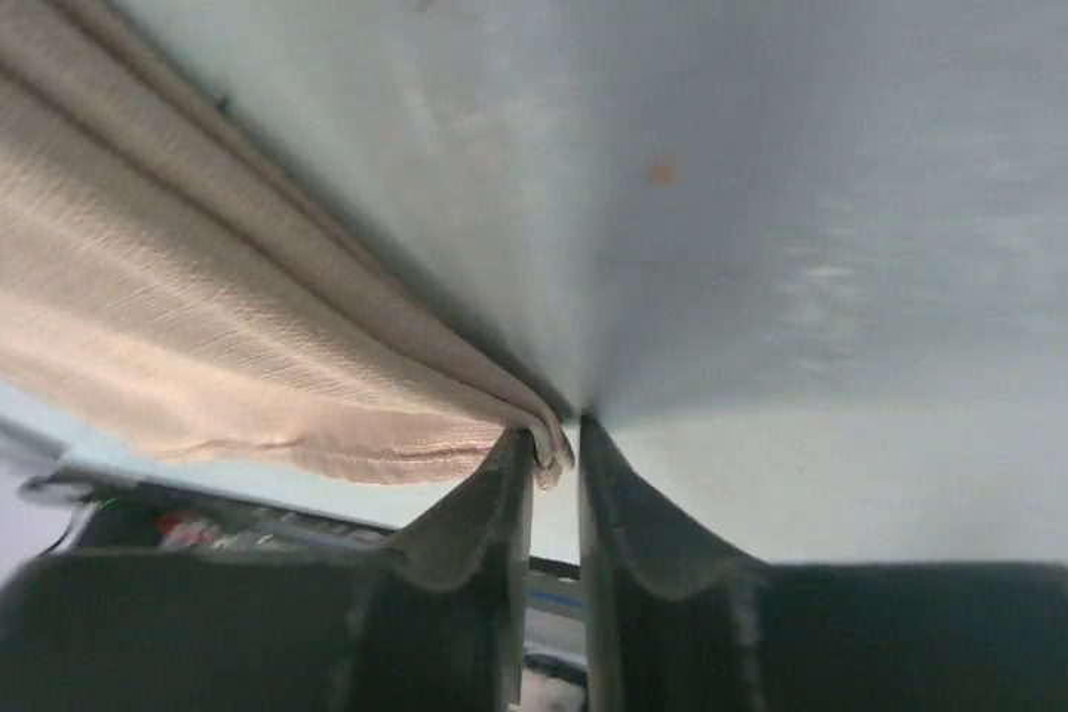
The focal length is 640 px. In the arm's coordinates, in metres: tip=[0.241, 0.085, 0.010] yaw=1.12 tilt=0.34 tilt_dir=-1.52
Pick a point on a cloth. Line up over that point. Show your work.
Cloth: at (153, 288)
Going straight down, the gripper lands at: (561, 414)
Gap right in the image: about -0.079 m
Gap up in the image: about 0.036 m
Image right, in the arm's axes = (cos(yaw), sin(yaw)) = (cos(1.12), sin(1.12)) = (0.436, 0.900)
Image up, in the arm's axes = (-sin(yaw), cos(yaw)) = (-0.900, 0.436)
Move = gap right * image right + gap up * image up = -0.079 * (0.436, 0.900) + 0.036 * (-0.900, 0.436) = (-0.067, -0.055) m
New position = tip + move = (0.241, 0.085) + (-0.067, -0.055) = (0.174, 0.030) m
Length of the move = sqrt((-0.067)^2 + (-0.055)^2) = 0.087 m
Lined up to begin with (within 0.02 m)? 0.087 >= 0.02, so no
